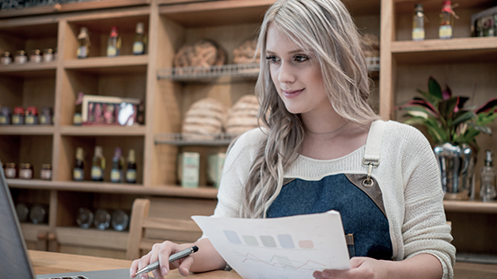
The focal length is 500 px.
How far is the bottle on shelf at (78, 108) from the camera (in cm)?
295.7
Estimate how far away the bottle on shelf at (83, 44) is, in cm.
297.3
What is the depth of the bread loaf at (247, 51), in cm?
259.8
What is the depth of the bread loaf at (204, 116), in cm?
263.3
